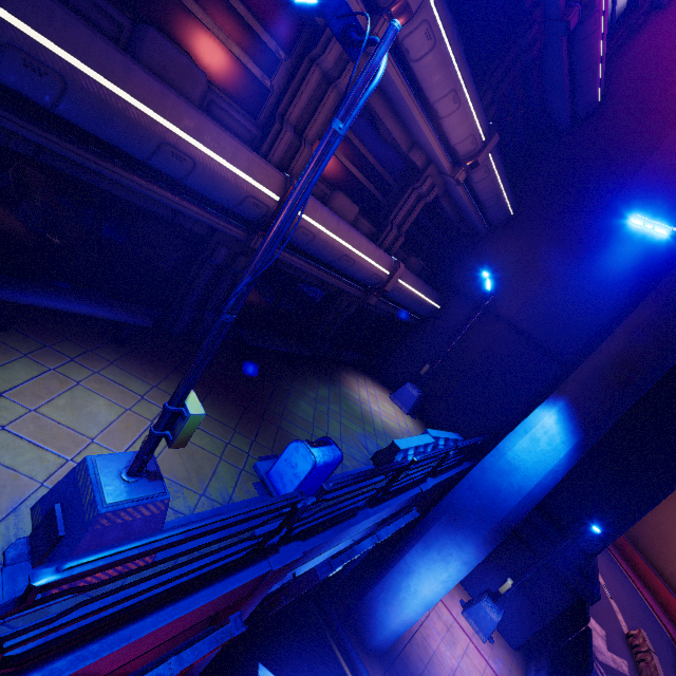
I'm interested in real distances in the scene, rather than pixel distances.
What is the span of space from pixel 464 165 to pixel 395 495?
31.4 ft

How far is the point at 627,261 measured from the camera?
12523mm

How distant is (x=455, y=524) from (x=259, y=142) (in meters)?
10.1

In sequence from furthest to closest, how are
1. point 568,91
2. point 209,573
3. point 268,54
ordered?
point 568,91 > point 268,54 > point 209,573

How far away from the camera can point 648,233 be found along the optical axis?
1224 cm

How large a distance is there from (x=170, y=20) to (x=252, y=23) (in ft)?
4.66

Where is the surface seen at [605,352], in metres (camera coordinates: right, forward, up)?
(7.72, 9.74, -0.41)

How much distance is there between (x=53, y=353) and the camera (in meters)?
5.81

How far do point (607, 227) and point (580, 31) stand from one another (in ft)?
20.1

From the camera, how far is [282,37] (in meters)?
6.53

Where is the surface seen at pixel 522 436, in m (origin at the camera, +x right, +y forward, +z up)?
(5.02, 9.20, -2.69)

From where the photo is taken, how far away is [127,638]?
3115 mm

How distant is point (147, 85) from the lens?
4883 millimetres

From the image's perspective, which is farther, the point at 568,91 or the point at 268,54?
the point at 568,91

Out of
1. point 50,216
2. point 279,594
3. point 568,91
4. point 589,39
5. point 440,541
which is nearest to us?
point 279,594

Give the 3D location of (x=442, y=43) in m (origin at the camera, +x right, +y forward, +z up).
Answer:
(2.21, 7.19, 6.26)

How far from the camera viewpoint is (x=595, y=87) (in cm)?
1177

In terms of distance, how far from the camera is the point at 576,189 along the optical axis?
501 inches

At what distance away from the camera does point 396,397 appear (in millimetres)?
14203

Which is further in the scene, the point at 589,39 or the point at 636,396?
the point at 589,39

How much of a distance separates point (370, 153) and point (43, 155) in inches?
281

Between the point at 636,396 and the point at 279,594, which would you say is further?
the point at 636,396

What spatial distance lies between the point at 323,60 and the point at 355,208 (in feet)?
11.8
